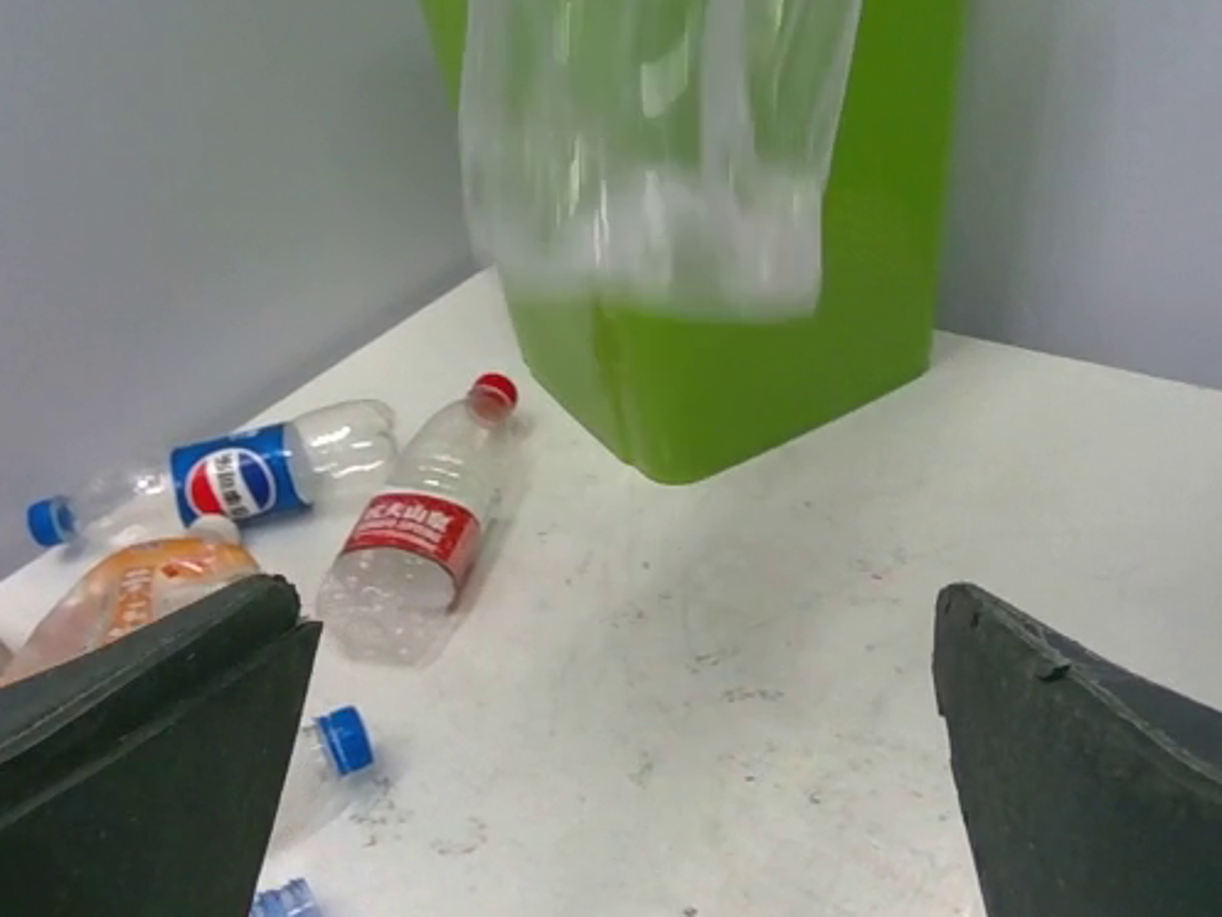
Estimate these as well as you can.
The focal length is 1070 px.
Can I get the width of the bottle located at 405,563? [mm] No need to be exact. -> 63 millimeters.
The bottle located at 405,563 — depth? [mm] No need to be exact. -> 576 millimeters.
Please determine how far apart the bottle located at 405,563 and the lime-green bin located at 688,390 are. [mm] No need to be exact. -> 191 millimeters.
Estimate depth: the lime-green bin located at 688,390. [mm] No need to be exact. -> 632 millimeters.
